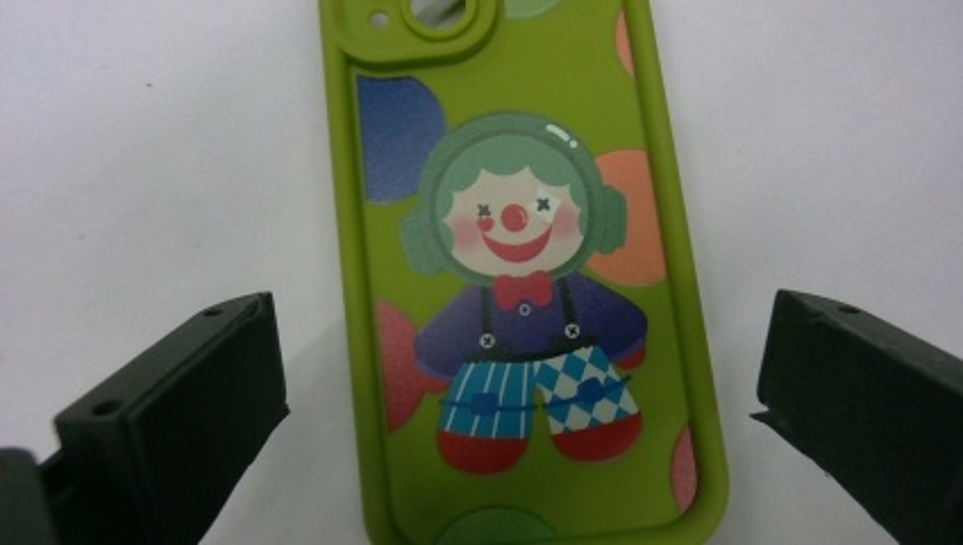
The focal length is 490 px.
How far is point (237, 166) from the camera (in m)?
0.12
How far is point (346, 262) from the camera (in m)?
0.11
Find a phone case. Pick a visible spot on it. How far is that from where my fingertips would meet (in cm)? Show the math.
Where the fingertips would meet: pixel (523, 305), depth ≈ 11.4 cm
Phone case: pixel (539, 437), depth ≈ 10.6 cm
Forward = object depth - fingertip depth = 10.6 - 11.4 = -0.8 cm
Right of the fingertips ≈ 0.3 cm
Down from the fingertips ≈ 2.8 cm
Straight-line distance = √(forward² + right² + down²) = √((-0.8)² + 0.3² + 2.8²) = 2.9 cm
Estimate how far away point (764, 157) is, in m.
0.12
